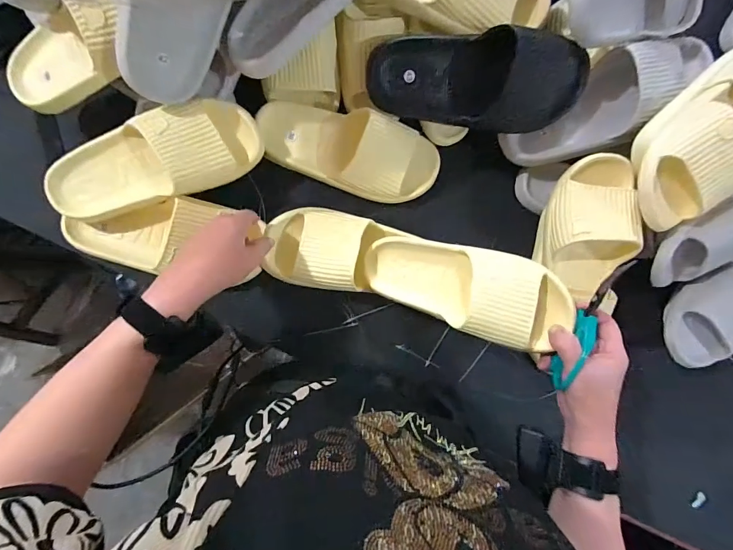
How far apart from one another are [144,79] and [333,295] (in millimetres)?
322

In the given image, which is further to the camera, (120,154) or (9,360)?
(9,360)

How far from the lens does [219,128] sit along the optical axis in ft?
1.495

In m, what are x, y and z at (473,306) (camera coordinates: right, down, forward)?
(0.115, 0.033, 0.403)

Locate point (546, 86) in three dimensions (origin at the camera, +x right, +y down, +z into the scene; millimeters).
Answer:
(219, -229, 457)

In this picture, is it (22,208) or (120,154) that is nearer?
(120,154)

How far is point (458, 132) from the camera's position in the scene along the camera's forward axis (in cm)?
53.4

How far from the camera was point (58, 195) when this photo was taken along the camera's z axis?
441mm

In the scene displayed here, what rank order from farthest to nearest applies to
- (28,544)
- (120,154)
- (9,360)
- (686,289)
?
(9,360) → (686,289) → (120,154) → (28,544)

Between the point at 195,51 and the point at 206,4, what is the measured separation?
4.7cm

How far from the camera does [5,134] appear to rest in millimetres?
532

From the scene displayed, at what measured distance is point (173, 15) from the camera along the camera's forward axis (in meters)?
0.372

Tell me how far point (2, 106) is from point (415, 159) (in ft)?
1.892

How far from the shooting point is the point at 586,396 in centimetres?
39.1

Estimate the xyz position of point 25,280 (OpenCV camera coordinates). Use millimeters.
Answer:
(-891, 15, 982)

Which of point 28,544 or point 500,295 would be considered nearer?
point 28,544

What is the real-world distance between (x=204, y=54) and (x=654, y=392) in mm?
1015

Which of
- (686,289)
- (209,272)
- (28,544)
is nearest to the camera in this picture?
(28,544)

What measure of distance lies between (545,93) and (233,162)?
0.389 metres

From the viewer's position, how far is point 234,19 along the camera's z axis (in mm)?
438

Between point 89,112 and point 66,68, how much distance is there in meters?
0.064

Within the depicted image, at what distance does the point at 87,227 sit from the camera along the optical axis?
46.6 cm

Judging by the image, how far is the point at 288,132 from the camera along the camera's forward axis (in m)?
0.498
